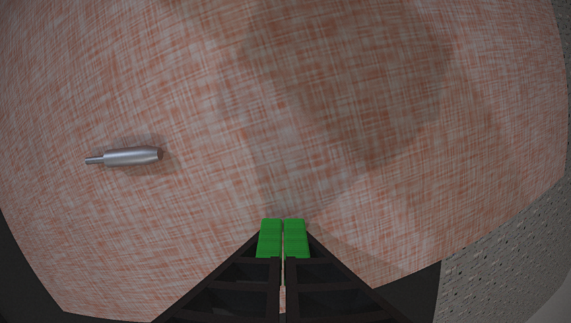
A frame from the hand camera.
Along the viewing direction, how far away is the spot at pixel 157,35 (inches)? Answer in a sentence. The estimated depth of the spot at pixel 157,35 from the camera is 3.3 inches.
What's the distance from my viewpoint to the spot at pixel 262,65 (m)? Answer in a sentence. Looking through the camera, the spot at pixel 262,65 is about 0.090 meters away.
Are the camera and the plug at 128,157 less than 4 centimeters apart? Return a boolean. False
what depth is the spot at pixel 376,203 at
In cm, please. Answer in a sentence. The camera sees the spot at pixel 376,203 at a depth of 10.8 centimeters.
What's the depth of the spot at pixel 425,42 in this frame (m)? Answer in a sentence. The range from the camera to the spot at pixel 425,42 is 0.087 meters.
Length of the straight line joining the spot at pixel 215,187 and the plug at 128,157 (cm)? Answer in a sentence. As the crow flies, the spot at pixel 215,187 to the plug at 128,157 is 4.3 centimeters.
